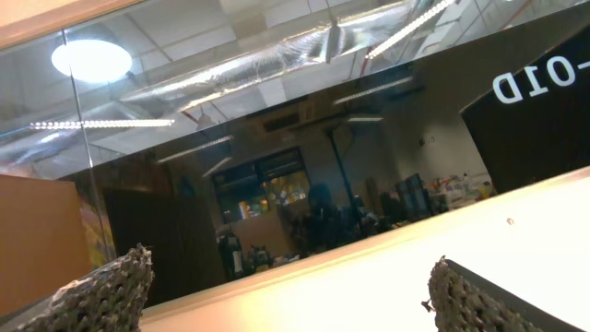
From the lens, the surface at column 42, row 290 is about 0.622 m away.
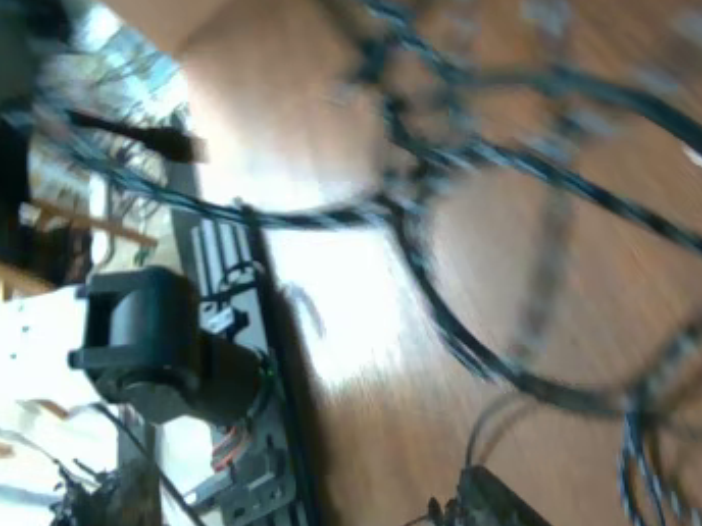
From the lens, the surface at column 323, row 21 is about 0.702 m away.
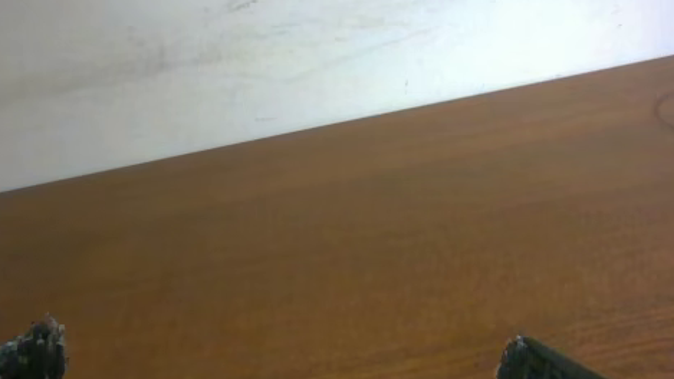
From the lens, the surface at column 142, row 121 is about 0.598 m away.
